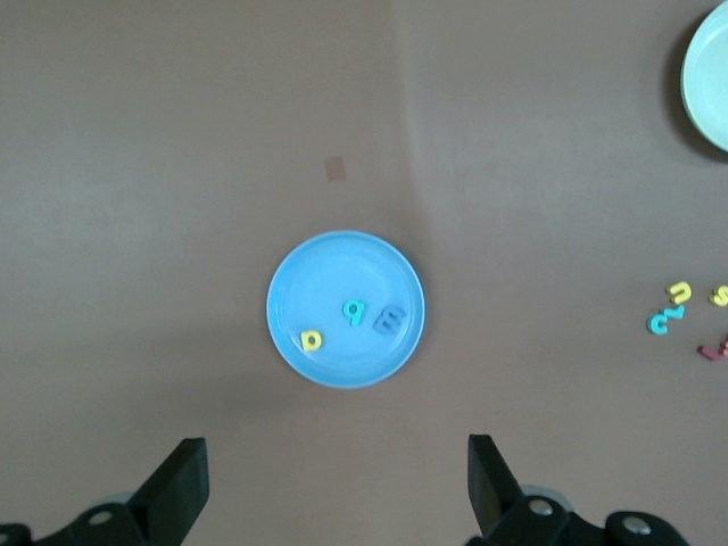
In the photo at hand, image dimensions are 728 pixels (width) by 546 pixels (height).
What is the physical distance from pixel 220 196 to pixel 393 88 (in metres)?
0.257

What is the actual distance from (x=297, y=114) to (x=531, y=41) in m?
0.303

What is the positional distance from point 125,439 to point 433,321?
0.444 metres

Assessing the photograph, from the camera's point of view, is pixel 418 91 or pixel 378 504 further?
pixel 378 504

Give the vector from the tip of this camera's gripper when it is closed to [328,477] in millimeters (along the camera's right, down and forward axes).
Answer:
(-43, 208, 430)

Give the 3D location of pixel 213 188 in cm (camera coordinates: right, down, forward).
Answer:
(-19.6, -11.4, 56.0)

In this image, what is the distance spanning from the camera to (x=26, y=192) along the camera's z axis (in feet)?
1.842

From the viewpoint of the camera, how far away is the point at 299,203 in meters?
0.561

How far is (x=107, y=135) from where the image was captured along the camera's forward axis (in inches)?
21.81

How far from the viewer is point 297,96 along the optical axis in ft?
1.798

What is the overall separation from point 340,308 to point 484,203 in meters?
0.227

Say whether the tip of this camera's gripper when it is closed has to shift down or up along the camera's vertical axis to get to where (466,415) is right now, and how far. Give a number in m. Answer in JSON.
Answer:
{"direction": "down", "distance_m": 0.121}

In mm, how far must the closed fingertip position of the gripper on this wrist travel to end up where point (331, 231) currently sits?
420

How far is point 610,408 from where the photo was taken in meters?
0.583

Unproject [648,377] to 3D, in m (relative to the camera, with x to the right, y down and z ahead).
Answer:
(0.373, 0.131, 0.579)

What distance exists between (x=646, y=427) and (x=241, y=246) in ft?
1.928

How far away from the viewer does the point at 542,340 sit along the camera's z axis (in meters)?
0.576

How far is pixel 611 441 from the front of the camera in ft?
1.927

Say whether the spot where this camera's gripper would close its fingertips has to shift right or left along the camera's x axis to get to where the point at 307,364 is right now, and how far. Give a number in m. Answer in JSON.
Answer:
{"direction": "left", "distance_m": 0.067}

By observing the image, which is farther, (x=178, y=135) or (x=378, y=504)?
(x=378, y=504)

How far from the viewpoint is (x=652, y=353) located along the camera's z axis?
576 mm

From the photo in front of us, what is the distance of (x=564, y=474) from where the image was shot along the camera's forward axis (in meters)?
0.592

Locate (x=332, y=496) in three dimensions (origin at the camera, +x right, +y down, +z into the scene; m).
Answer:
(-0.047, 0.297, 0.597)

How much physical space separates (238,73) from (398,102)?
203 mm
